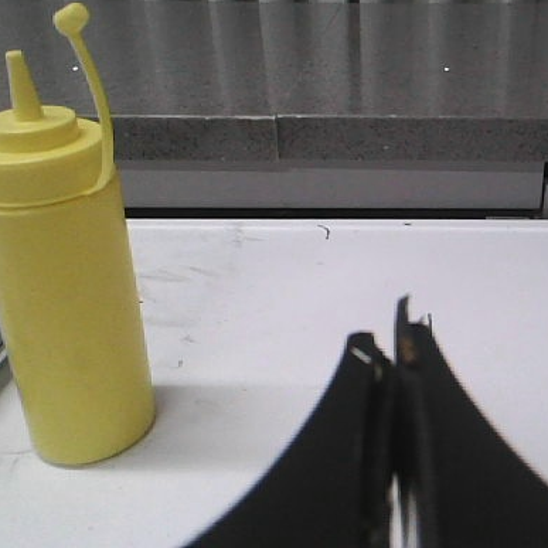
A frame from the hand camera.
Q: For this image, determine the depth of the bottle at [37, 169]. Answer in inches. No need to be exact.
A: 11 inches.
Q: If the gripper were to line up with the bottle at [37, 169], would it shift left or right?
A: Left.
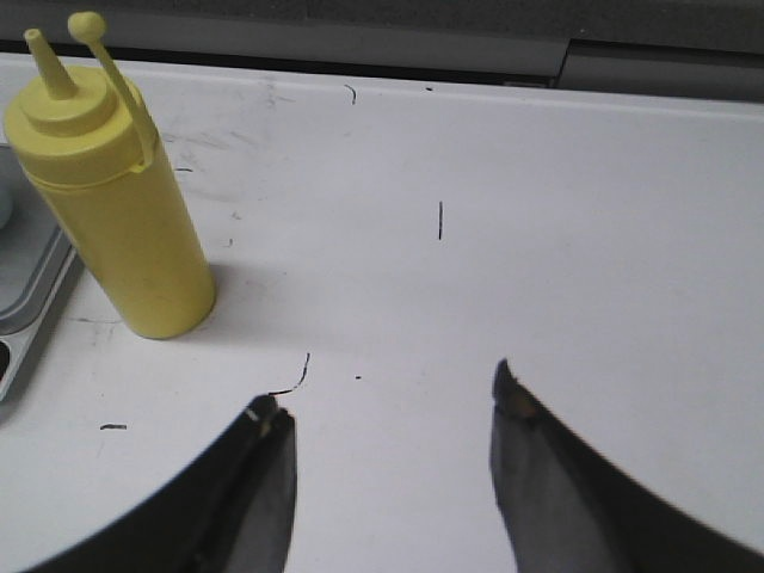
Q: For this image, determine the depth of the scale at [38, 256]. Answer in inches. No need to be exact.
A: 15 inches.
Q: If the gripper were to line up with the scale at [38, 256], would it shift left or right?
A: Left.
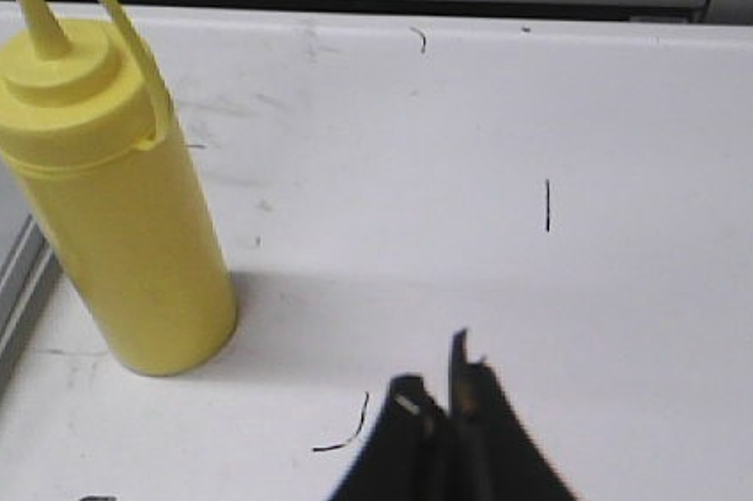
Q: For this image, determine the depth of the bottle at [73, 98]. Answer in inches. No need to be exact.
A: 11 inches.
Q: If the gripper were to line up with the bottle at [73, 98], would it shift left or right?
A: Left.
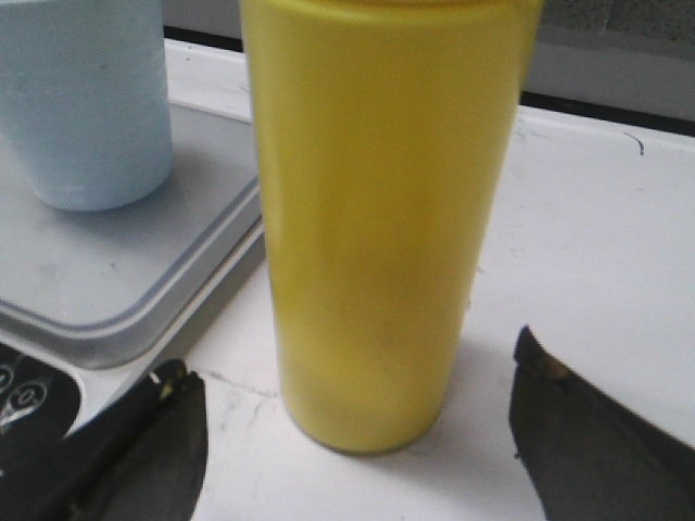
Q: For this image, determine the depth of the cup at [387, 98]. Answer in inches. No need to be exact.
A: 4 inches.
